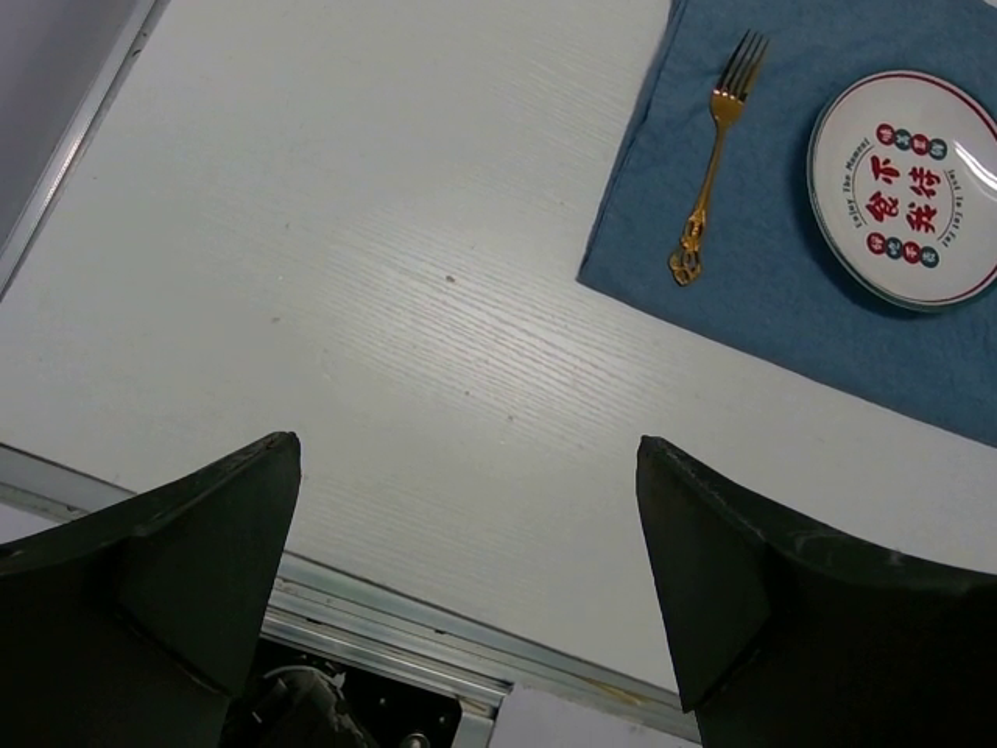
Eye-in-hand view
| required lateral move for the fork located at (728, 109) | right |
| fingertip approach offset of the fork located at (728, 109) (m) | 0.383 |
